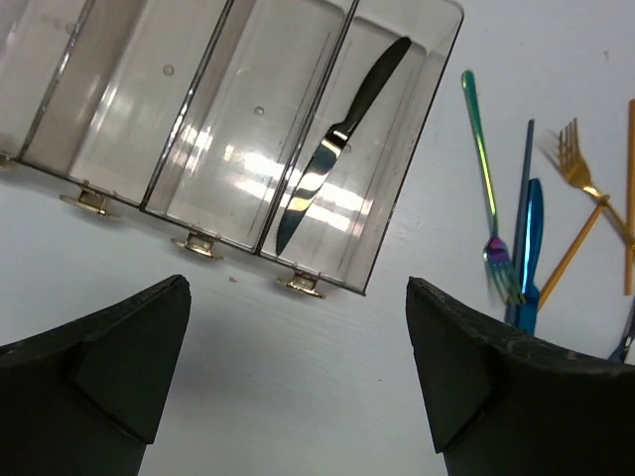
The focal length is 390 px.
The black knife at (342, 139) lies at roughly 327 mm from the camera.
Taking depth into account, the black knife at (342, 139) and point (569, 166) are 216 mm apart.
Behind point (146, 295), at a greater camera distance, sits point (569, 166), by 237 mm.
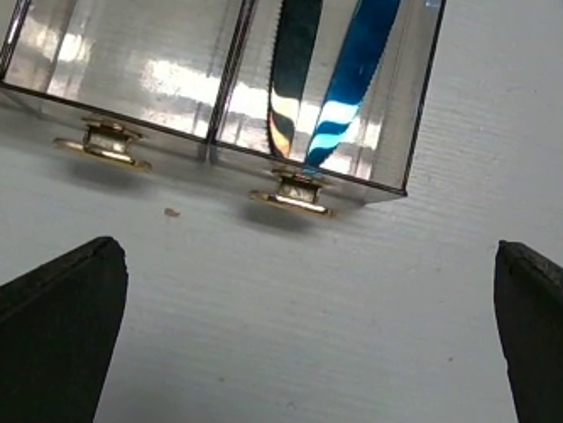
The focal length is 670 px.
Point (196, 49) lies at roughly 313 mm from the camera.
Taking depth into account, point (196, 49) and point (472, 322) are 188 mm apart.
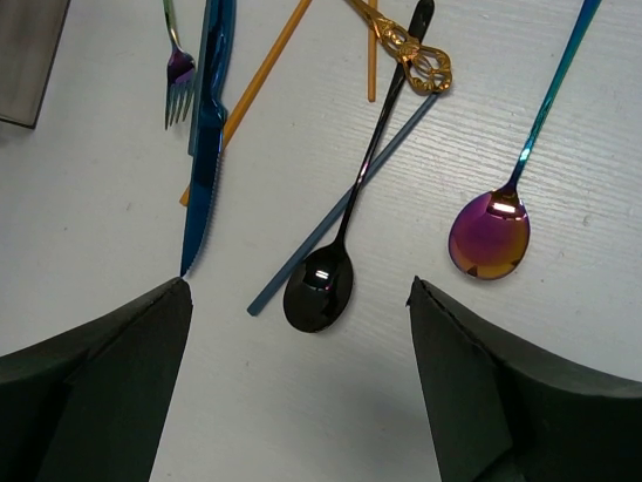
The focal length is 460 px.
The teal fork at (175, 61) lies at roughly 323 mm from the camera.
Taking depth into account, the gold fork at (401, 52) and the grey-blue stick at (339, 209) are 100 mm apart.
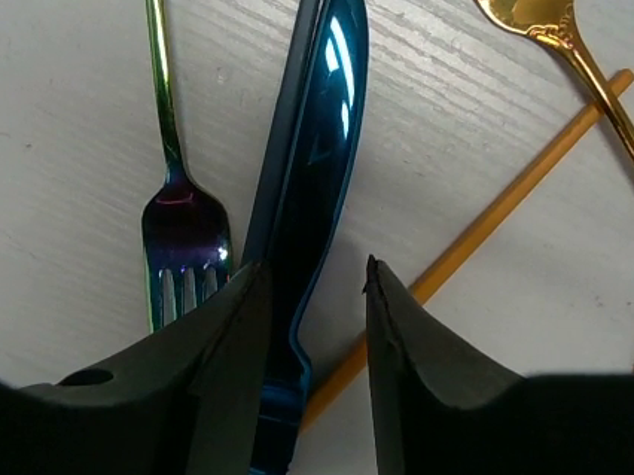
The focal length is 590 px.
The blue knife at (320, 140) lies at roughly 152 mm from the camera.
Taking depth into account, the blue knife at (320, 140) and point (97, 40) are 63 mm apart.
